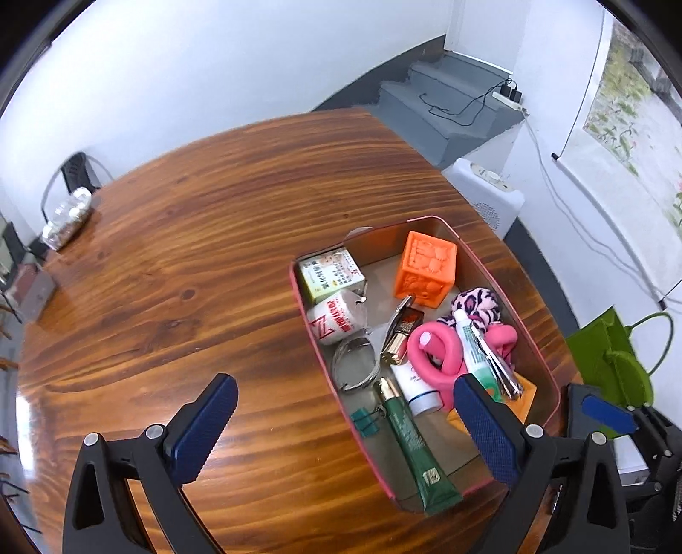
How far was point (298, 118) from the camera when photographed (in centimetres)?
55.3

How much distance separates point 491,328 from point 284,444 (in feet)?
0.70

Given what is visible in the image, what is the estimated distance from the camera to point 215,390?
0.295 ft

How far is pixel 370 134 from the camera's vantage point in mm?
499

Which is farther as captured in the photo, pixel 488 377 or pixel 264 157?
pixel 264 157

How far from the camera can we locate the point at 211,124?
4.297 feet

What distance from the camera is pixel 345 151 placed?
0.46 meters

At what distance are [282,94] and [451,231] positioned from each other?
173.2cm

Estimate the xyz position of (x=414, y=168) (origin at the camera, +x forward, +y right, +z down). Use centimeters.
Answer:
(42.9, 12.7, -24.2)

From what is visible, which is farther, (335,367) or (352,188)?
(352,188)

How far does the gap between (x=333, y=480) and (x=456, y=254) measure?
0.849ft

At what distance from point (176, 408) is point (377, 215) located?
0.35 meters

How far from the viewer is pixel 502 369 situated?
0.18 m

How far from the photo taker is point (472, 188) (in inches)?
24.56

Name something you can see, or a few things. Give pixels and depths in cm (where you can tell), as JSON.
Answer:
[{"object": "red-rimmed tin", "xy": [531, 341], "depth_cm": 19.6}, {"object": "foil packet", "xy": [68, 217]}, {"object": "green tube", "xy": [409, 443], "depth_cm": 17.0}]

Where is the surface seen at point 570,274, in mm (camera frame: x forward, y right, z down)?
(856, 1011, -115)

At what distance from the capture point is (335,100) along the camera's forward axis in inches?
56.37

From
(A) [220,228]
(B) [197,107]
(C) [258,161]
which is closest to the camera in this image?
(A) [220,228]
